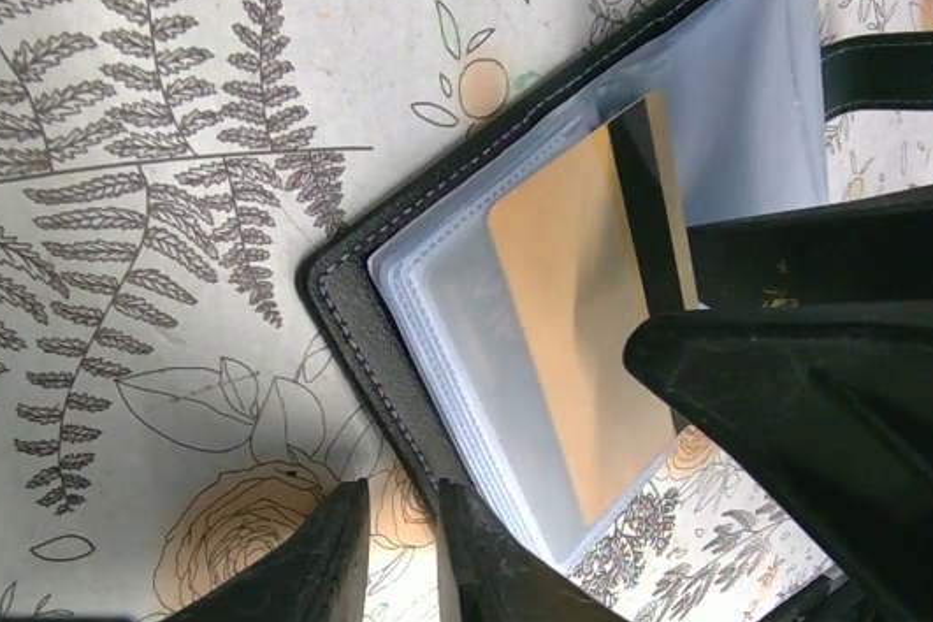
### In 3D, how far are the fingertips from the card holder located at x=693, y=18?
about 12.5 cm

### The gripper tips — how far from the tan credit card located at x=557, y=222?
about 6.3 cm

